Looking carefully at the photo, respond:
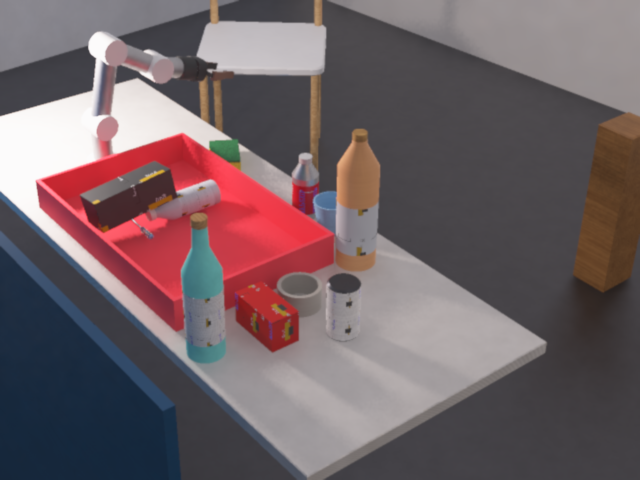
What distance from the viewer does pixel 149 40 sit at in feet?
16.22

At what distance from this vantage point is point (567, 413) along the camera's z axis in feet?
9.20

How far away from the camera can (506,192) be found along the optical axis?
3789 mm

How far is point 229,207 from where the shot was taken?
2481mm

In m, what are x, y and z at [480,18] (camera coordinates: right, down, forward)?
(0.718, -0.991, 4.738)

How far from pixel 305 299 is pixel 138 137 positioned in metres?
0.90

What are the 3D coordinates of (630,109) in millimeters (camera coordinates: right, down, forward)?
(1272, -535, 4338)

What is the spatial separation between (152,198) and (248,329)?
0.45 meters

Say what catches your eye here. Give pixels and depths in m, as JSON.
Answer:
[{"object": "can", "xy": [343, 307], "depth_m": 2.015}, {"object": "box", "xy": [267, 316], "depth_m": 2.009}]

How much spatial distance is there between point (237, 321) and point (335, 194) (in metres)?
0.44

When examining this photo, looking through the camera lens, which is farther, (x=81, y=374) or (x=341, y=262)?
(x=341, y=262)

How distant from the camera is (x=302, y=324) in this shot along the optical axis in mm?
2109

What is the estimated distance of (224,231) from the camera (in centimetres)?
239.2

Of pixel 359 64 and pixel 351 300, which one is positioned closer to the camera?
pixel 351 300

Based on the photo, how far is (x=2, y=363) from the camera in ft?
6.70

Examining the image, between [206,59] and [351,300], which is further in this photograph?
[206,59]

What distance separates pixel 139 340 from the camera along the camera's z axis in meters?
3.04

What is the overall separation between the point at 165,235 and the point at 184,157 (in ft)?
1.15
